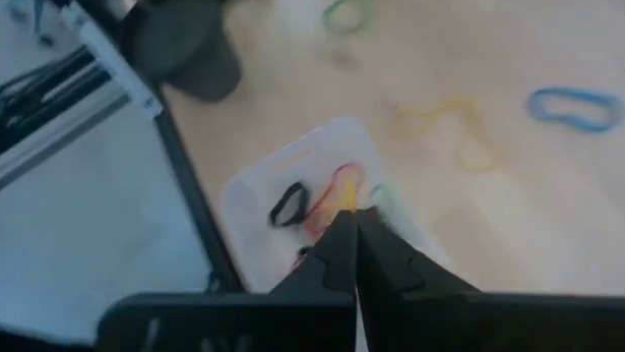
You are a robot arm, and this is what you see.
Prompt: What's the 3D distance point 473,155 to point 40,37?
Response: 64.3 centimeters

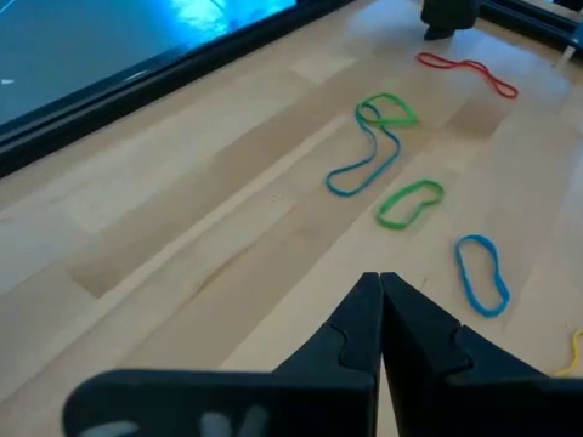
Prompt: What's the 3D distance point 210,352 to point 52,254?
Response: 13.6 centimeters

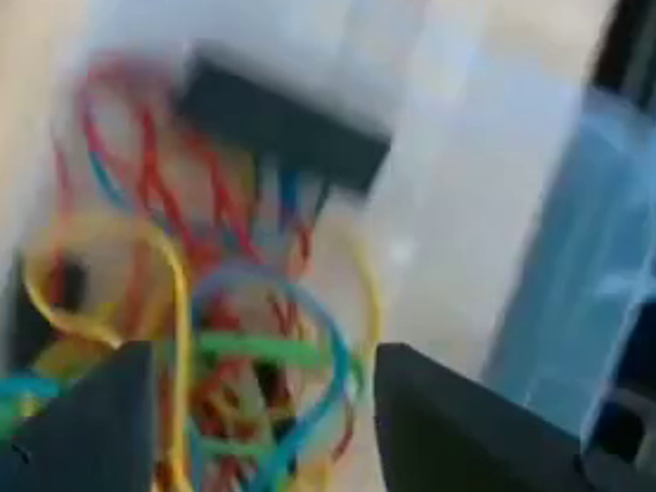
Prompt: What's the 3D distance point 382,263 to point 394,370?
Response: 14.5 centimeters

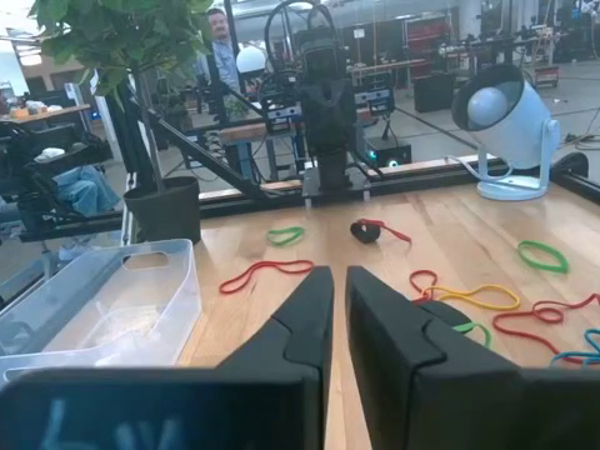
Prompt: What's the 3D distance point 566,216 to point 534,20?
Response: 426.0 centimeters

